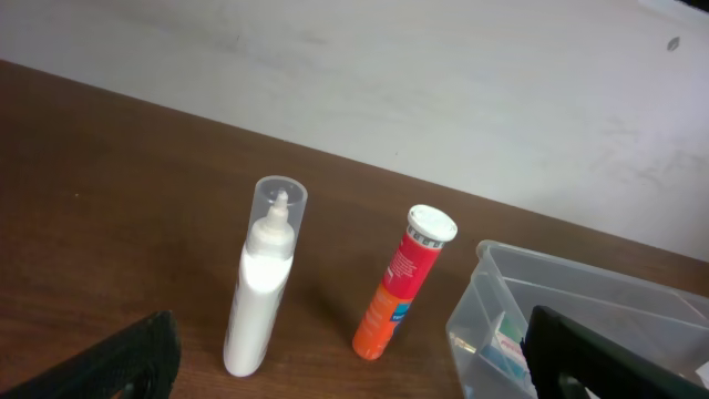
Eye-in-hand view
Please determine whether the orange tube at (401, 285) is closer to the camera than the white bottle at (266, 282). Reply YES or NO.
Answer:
NO
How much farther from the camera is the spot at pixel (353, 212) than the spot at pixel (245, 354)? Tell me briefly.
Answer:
25.0 cm behind.
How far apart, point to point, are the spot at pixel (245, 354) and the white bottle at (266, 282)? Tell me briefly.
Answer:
That's roughly 6.8 cm.
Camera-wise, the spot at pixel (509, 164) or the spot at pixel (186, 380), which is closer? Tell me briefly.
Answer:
The spot at pixel (186, 380), I think.
